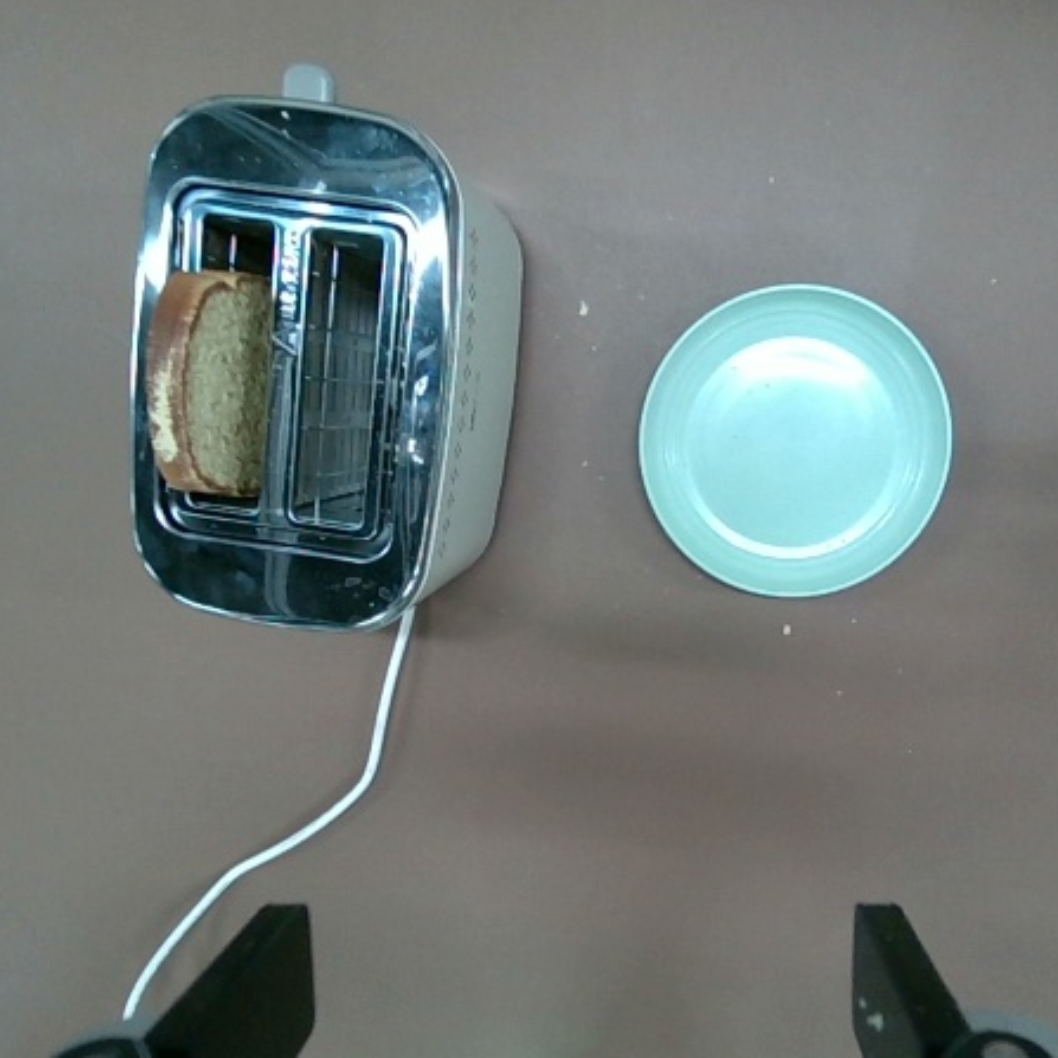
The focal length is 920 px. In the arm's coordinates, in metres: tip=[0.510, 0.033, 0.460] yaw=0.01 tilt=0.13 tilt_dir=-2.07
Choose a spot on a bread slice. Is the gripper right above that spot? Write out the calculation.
Bread slice: at (214, 318)
Where the gripper would land: (672, 532)
Error right in the image ~ -0.198 m
Error up in the image ~ 0.130 m
Image right, in the arm's axes = (cos(yaw), sin(yaw)) = (cos(0.01), sin(0.01)) = (1.000, 0.010)
Image up, in the arm's axes = (-sin(yaw), cos(yaw)) = (-0.010, 1.000)
Move = error right * image right + error up * image up = -0.198 * (1.000, 0.010) + 0.130 * (-0.010, 1.000) = (-0.199, 0.128) m
Target = tip + move = (0.510, 0.033) + (-0.199, 0.128) = (0.311, 0.161) m
Distance to move = sqrt((-0.199)**2 + 0.128**2) = 0.237 m
Lined up (within 0.02 m)? 0.237 >= 0.02, so no
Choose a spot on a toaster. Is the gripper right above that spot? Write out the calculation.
Toaster: at (386, 256)
Where the gripper would land: (672, 532)
Error right in the image ~ -0.123 m
Error up in the image ~ 0.156 m
Image right, in the arm's axes = (cos(yaw), sin(yaw)) = (cos(0.01), sin(0.01)) = (1.000, 0.010)
Image up, in the arm's axes = (-sin(yaw), cos(yaw)) = (-0.010, 1.000)
Move = error right * image right + error up * image up = -0.123 * (1.000, 0.010) + 0.156 * (-0.010, 1.000) = (-0.125, 0.155) m
Target = tip + move = (0.510, 0.033) + (-0.125, 0.155) = (0.385, 0.188) m
Distance to move = sqrt((-0.125)**2 + 0.155**2) = 0.199 m
Lined up (within 0.02 m)? 0.199 >= 0.02, so no
